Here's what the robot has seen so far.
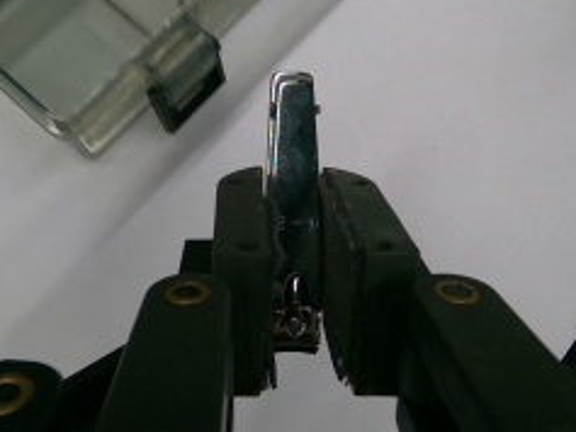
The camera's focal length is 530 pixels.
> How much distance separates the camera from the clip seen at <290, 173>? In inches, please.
3.7 inches
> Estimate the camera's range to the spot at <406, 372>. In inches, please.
2.8 inches
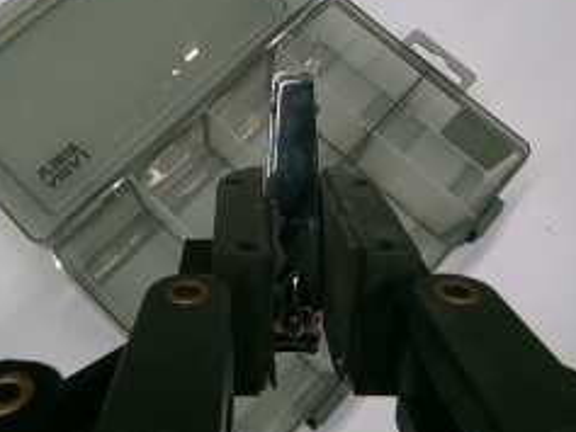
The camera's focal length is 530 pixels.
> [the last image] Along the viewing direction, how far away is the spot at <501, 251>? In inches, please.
11.5 inches
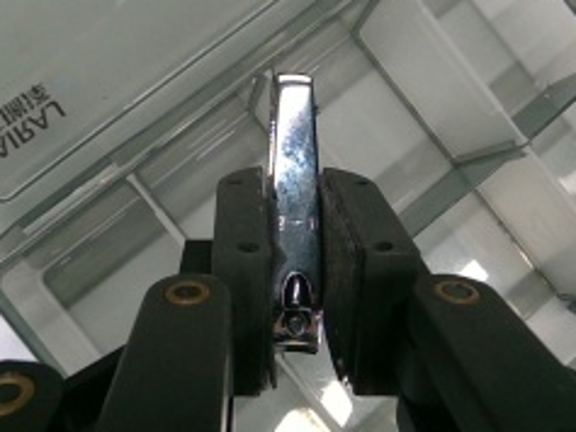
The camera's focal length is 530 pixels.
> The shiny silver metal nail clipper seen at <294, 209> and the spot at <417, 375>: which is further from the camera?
the shiny silver metal nail clipper seen at <294, 209>
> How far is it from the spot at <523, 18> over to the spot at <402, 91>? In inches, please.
2.0 inches
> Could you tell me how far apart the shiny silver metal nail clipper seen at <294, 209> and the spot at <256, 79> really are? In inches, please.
2.7 inches
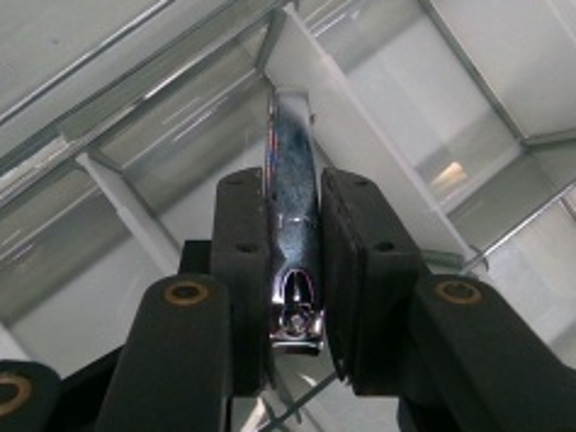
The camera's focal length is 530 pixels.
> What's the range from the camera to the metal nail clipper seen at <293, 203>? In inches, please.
3.9 inches
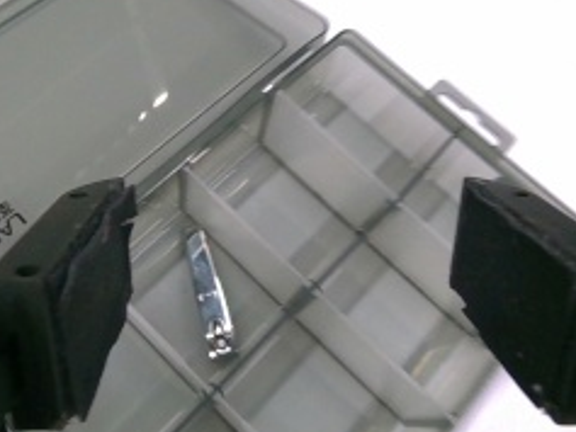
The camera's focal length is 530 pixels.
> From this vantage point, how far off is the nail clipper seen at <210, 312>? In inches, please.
8.2 inches
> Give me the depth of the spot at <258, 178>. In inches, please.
9.4 inches
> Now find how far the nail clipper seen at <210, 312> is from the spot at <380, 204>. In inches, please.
3.1 inches
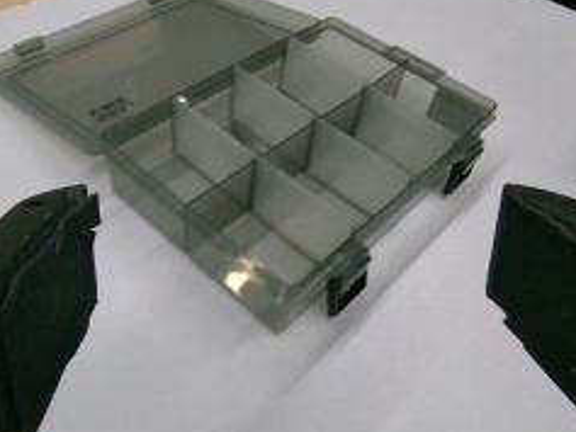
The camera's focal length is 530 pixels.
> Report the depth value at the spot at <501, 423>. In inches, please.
9.2 inches
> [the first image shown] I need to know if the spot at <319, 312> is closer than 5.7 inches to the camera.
yep
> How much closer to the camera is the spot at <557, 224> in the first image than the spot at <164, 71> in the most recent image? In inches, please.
6.2 inches
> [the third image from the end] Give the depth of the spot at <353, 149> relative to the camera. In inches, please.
4.3 inches
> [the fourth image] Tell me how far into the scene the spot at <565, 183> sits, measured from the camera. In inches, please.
4.5 inches
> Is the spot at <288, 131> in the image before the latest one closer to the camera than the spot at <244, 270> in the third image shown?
nope
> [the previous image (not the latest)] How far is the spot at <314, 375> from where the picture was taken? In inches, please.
8.4 inches
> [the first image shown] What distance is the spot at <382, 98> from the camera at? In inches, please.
7.6 inches
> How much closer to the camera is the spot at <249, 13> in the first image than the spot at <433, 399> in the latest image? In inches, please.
1.8 inches
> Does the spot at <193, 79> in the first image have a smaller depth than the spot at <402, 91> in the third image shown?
yep
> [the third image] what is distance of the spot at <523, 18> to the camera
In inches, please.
7.6 inches
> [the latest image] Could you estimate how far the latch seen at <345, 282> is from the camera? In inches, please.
9.5 inches
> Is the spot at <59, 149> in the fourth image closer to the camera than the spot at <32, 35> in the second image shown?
yep
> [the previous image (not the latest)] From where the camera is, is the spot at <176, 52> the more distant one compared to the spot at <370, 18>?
nope
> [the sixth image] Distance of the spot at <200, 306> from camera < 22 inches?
yep
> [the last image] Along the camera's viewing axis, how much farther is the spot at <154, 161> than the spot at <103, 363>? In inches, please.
3.2 inches
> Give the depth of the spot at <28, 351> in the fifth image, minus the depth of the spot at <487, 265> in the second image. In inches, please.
-8.6 inches
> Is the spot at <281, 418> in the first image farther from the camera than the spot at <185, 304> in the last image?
nope
